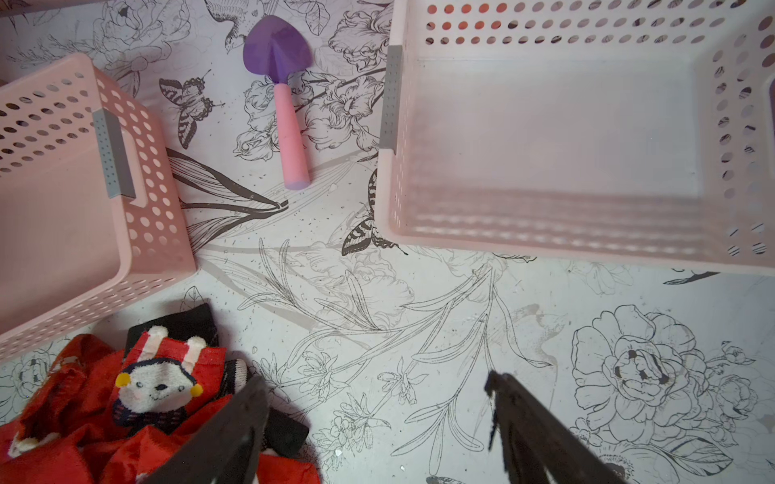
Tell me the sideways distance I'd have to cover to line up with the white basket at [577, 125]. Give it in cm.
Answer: 18.8 cm right
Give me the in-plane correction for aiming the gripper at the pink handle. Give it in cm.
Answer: 9.1 cm left; 4.0 cm up
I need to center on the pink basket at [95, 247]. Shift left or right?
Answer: left
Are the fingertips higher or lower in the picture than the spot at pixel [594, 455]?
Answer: higher
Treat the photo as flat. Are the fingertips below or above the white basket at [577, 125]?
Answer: below
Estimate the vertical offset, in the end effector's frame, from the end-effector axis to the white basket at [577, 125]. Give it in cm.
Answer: 6.1 cm up
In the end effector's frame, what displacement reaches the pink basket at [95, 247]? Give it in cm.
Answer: 32.2 cm left; 5.9 cm down; 20.3 cm forward
